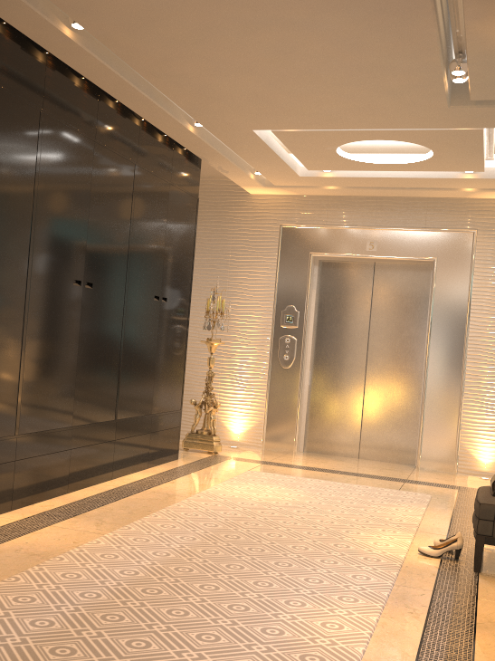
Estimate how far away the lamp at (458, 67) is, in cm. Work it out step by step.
Opposite edges: (457, 55), (459, 84)
Real span ≈ 16.4 cm
Span in the image = sqrt((459 - 457)^2 + (84 - 55)^2) = 29 px
Focal length ≈ 800 px
Distance = focal length * real span / span in the image = 800 * 16.4 / 29 = 452.4 cm
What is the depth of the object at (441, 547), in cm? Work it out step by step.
Opposite edges: (419, 552), (463, 538)
Real span ≈ 25.4 cm
Span in the image = sqrt((463 - 419)^2 + (552 - 538)^2) = 46 px
Distance = focal length * real span / span in the image = 800 * 25.4 / 46 = 441.7 cm
